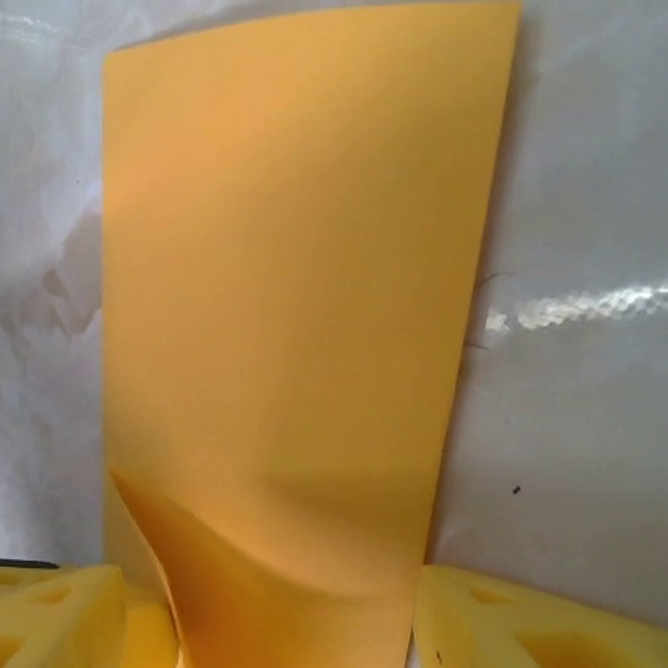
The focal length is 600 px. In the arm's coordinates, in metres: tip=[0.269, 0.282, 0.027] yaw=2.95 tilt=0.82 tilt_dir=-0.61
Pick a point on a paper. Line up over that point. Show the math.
Paper: pixel (299, 159)
Spot straight below the gripper: (331, 561)
Offset right in the picture ~ -0.007 m
Offset up in the picture ~ 0.068 m
Picture right, in the arm's axes = (cos(yaw), sin(yaw)) = (cos(2.95), sin(2.95)) = (-0.982, 0.190)
Picture up, in the arm's axes = (-sin(yaw), cos(yaw)) = (-0.190, -0.982)
Move = offset right * picture right + offset up * picture up = -0.007 * (-0.982, 0.190) + 0.068 * (-0.190, -0.982) = (-0.006, -0.068) m
Target = tip + move = (0.269, 0.282) + (-0.006, -0.068) = (0.263, 0.214) m
Distance to move = sqrt((-0.006)**2 + (-0.068)**2) = 0.068 m
Already lined up (within 0.02 m)? 0.068 >= 0.02, so no
